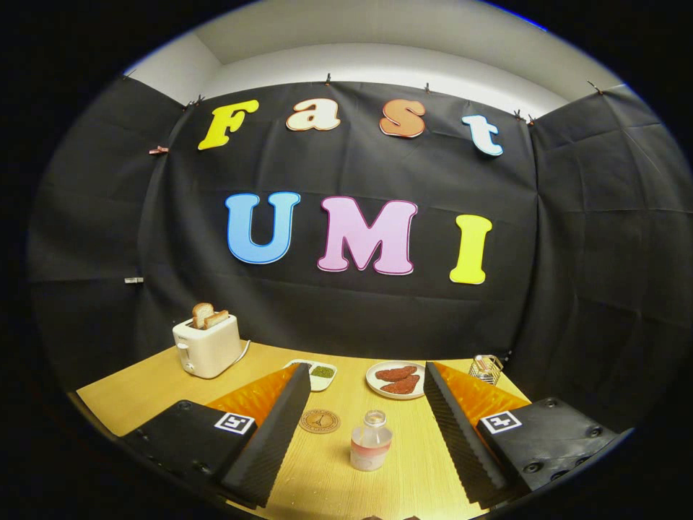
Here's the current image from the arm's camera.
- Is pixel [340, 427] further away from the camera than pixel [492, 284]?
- no
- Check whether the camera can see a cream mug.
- no
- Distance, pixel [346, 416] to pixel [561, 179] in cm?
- 128.3 cm
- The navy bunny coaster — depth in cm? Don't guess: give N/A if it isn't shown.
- N/A
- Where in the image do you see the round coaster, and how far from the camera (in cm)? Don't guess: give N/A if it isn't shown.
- [319, 420], 38.2 cm
